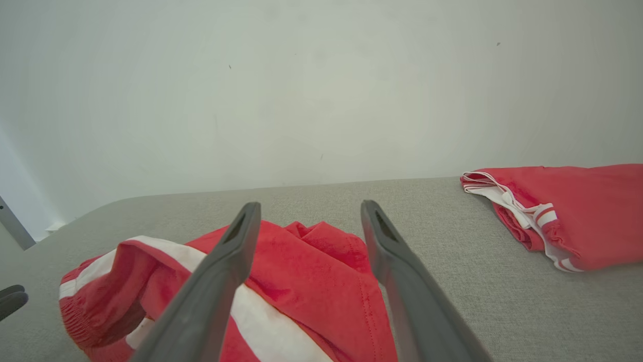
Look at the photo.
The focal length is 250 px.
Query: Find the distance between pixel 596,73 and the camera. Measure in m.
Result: 0.479
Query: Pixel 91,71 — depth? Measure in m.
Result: 0.691
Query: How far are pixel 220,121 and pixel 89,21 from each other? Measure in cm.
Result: 41.9
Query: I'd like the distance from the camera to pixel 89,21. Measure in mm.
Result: 641
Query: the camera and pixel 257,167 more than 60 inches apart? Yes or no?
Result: no
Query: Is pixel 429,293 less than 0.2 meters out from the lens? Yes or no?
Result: yes
